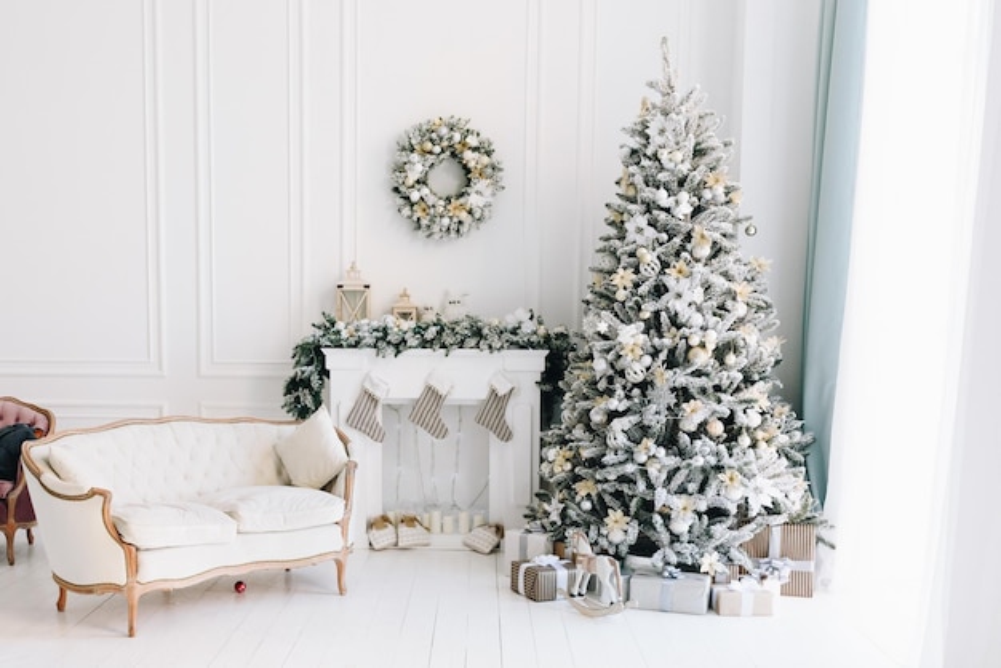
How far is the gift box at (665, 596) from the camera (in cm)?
418.8
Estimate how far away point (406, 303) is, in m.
5.414
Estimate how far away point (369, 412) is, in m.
5.172
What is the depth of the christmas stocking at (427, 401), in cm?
518.8
